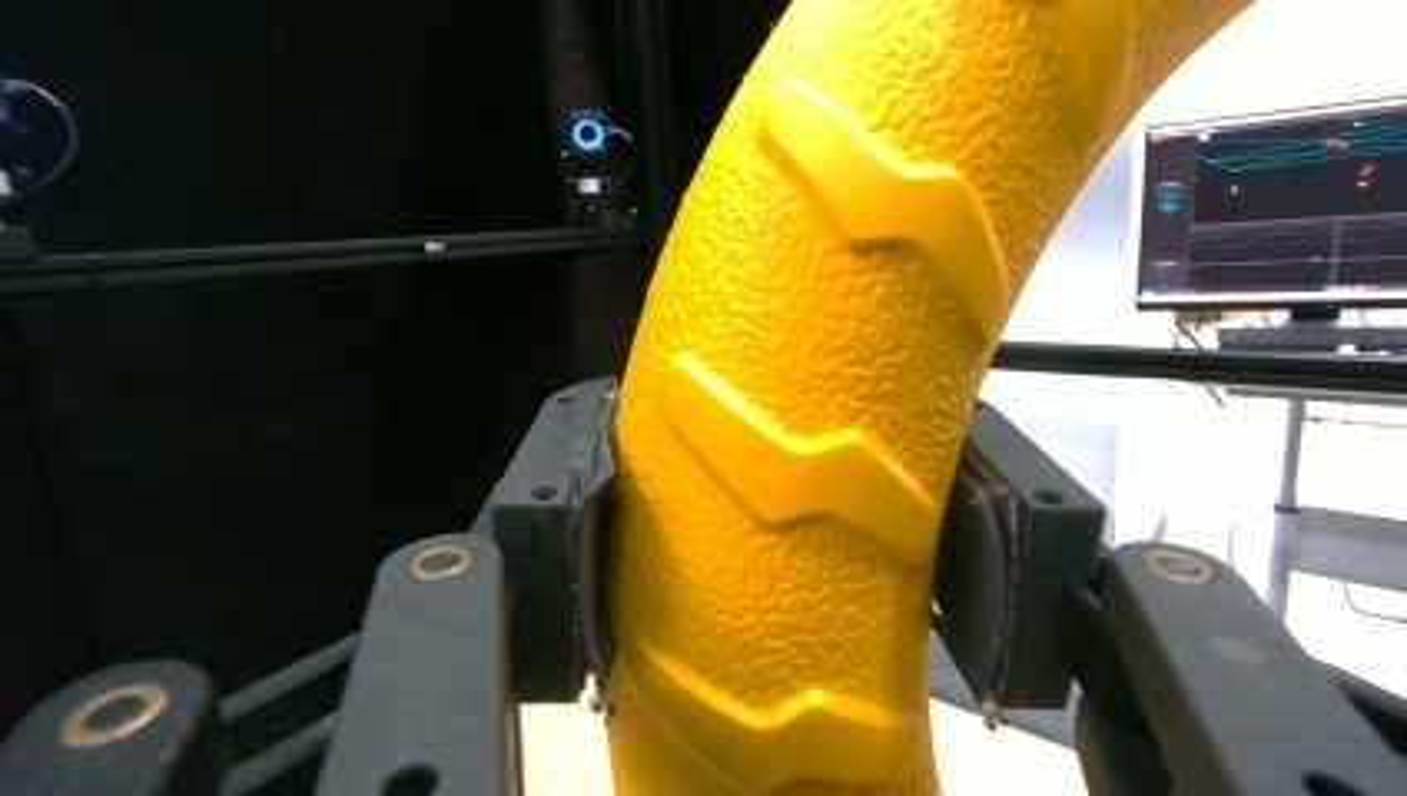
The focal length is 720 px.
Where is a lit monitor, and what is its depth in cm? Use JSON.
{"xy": [1272, 200], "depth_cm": 131.1}
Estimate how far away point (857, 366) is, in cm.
6.7
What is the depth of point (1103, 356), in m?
1.019
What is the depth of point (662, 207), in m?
1.505
